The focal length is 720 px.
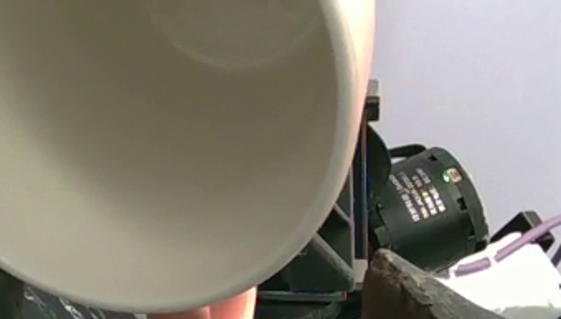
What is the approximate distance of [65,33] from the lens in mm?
147

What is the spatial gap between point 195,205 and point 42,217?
0.03 meters

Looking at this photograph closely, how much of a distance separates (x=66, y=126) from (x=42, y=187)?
0.02 metres

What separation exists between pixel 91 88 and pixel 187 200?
3.5 cm

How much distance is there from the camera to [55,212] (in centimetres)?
12.9

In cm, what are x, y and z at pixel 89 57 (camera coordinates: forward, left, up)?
(15.3, 4.2, 2.2)

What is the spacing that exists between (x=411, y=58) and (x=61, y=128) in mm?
716

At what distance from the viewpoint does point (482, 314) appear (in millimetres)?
105

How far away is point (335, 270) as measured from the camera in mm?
236

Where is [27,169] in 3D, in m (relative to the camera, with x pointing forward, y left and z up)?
(0.131, 0.048, -0.002)

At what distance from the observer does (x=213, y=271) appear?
11.7 centimetres

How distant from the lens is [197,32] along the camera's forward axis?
0.574 ft

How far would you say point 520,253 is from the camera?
1.660ft

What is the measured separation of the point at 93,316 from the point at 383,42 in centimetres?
44.5

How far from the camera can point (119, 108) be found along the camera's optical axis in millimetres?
155

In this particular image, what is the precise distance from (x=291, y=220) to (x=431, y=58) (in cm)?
74.0

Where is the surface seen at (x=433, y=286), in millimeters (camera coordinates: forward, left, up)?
(119, -24, -21)

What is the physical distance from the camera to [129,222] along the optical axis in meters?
0.13
